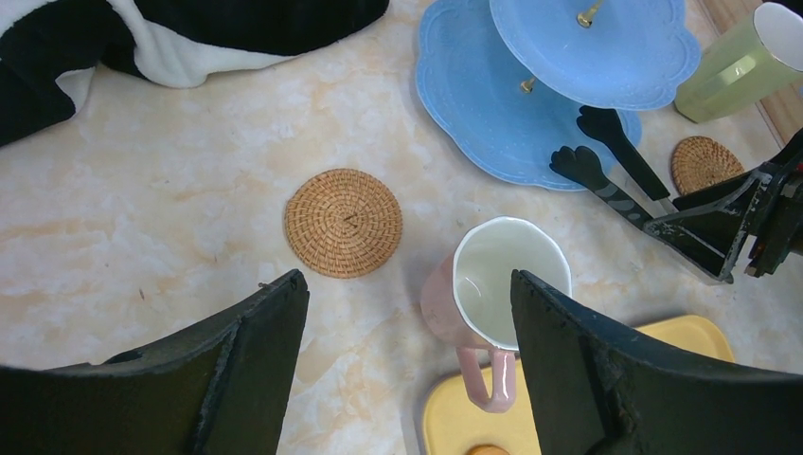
Report the 3D vector pointing from the gripper's fingertips to the cup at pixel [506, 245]. Axes: x forward, y left, z up. Units: centimeters.
[14.1, -6.9, 0.6]
